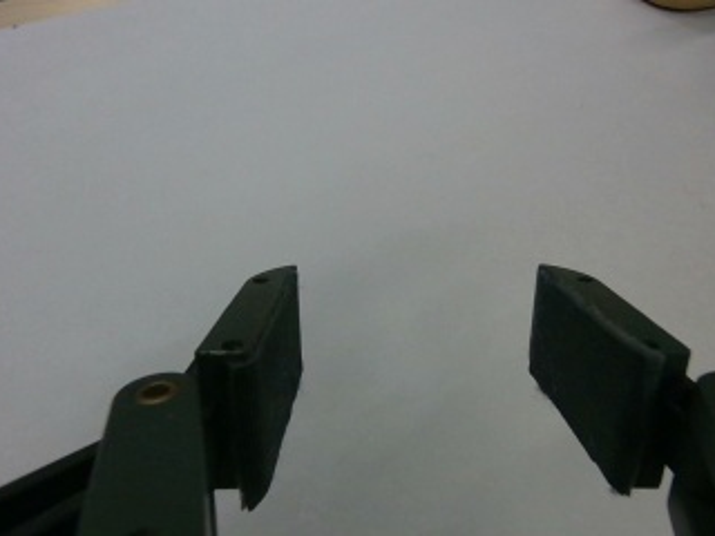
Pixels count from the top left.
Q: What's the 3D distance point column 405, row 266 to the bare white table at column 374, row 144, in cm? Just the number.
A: 7.5
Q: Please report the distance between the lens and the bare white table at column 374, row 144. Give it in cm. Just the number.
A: 23.2
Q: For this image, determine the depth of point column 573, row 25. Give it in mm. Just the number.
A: 297
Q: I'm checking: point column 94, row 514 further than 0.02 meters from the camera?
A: yes
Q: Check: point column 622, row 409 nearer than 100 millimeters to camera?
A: yes
